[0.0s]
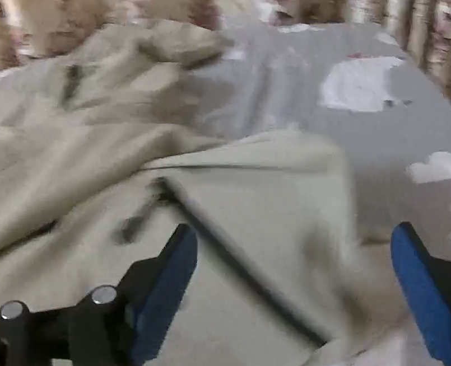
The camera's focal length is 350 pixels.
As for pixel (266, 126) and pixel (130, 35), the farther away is pixel (130, 35).
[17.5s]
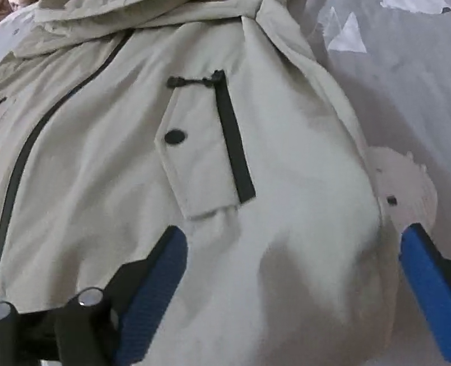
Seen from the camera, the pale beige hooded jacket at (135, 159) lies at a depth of 0.24 m.
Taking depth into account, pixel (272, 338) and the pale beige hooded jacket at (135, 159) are 0.15 m apart.
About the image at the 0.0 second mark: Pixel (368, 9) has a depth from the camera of 0.53 m.
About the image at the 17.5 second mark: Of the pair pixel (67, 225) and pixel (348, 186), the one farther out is pixel (67, 225).
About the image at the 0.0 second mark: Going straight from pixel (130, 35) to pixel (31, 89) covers 0.20 m.
